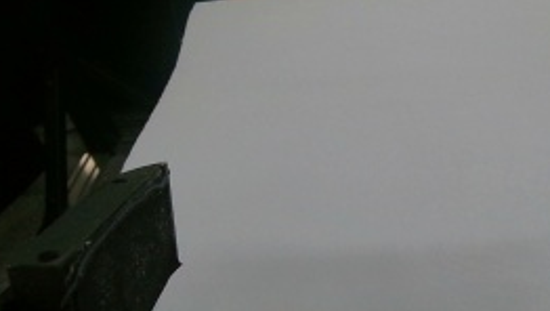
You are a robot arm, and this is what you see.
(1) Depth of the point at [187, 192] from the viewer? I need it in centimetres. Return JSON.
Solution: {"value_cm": 21}
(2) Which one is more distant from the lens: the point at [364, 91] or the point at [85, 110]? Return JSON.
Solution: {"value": "point at [85, 110]"}
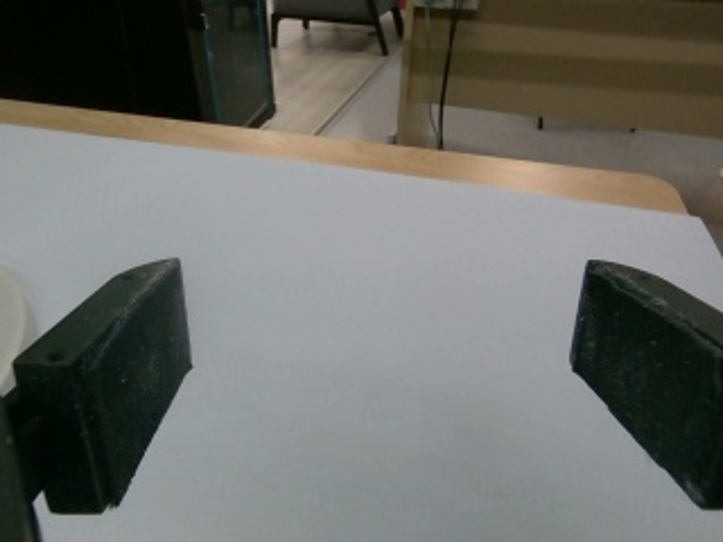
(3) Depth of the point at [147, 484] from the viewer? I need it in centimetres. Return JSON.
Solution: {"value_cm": 18}
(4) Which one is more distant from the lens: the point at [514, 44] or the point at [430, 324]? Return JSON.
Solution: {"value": "point at [514, 44]"}
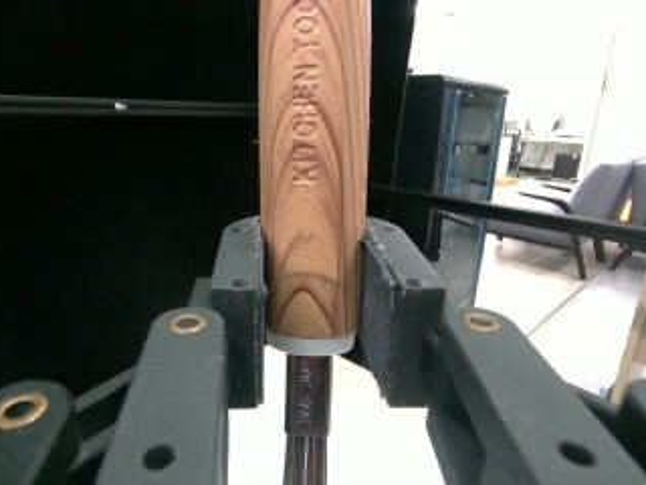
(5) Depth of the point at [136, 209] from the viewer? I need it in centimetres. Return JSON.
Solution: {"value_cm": 118}
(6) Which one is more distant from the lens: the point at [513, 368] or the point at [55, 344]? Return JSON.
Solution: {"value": "point at [55, 344]"}
